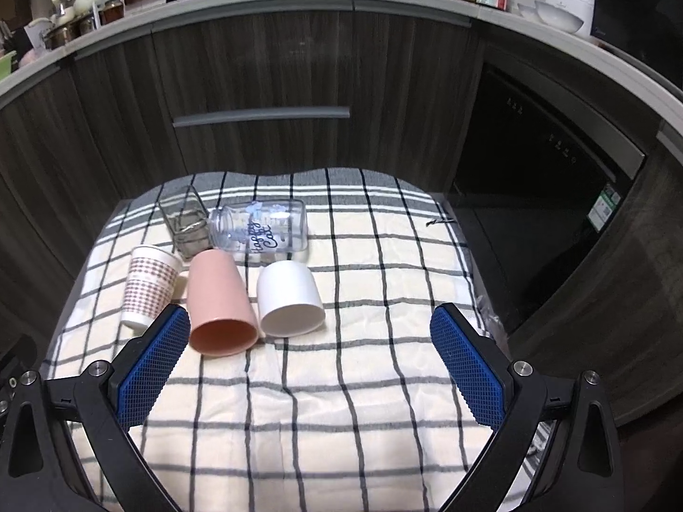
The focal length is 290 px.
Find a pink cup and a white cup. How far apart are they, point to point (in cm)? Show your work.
Pink cup: at (217, 304), depth ≈ 25.7 cm
White cup: at (289, 297), depth ≈ 26.6 cm
Gap in the image plane ≈ 6.8 cm
Depth gap = 26.6 - 25.7 = 0.9 cm
Straight-line distance = √(gap in the image plane² + depth gap²) = √(6.8² + 0.9²) = 6.9 cm
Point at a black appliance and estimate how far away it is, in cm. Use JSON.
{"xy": [541, 181], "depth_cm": 49.3}
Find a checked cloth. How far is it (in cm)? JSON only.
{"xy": [353, 394], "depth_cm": 25.3}
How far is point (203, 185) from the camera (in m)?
0.499
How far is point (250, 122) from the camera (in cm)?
87.4
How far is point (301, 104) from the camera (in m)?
0.834
